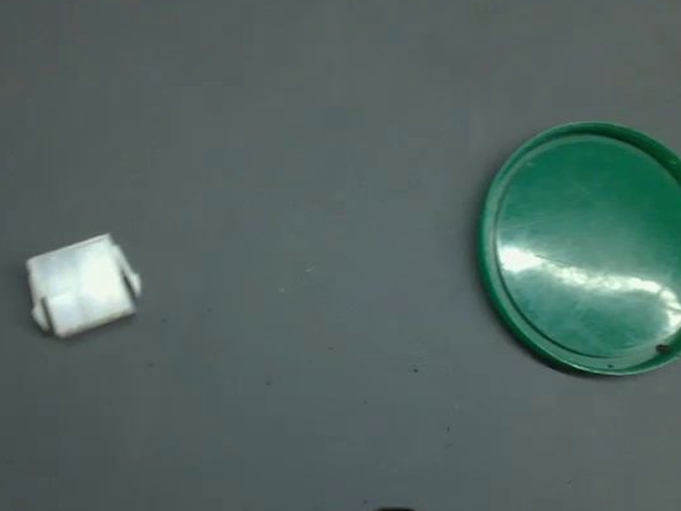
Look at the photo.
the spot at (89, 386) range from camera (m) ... 0.24
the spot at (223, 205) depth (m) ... 0.26
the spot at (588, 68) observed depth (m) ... 0.29
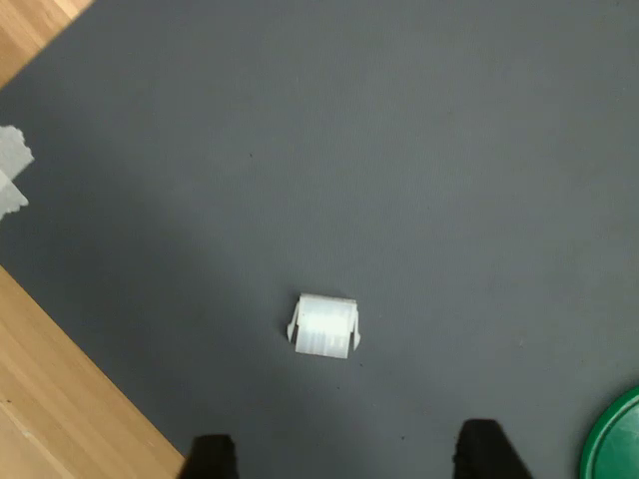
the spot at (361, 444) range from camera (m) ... 0.28
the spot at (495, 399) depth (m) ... 0.27
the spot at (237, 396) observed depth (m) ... 0.27
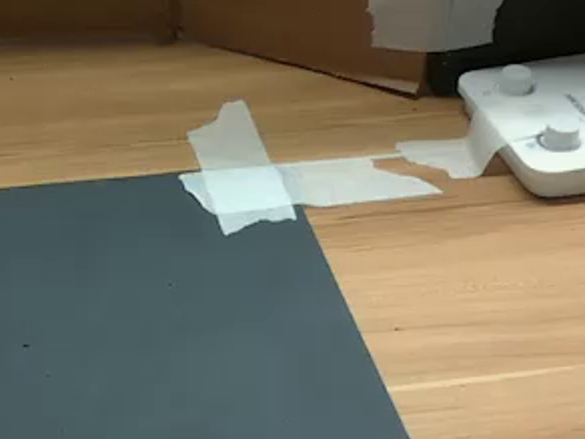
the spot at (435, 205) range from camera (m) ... 0.49
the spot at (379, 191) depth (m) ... 0.50
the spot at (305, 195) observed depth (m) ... 0.49
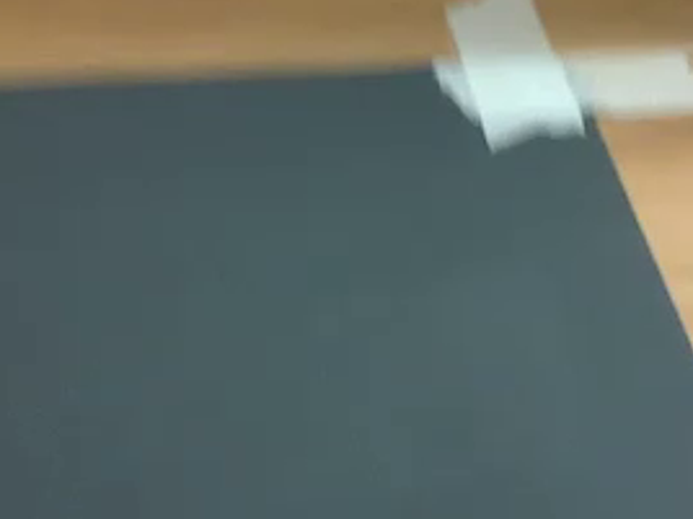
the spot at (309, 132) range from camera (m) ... 0.45
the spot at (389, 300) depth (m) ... 0.39
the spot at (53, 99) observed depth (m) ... 0.46
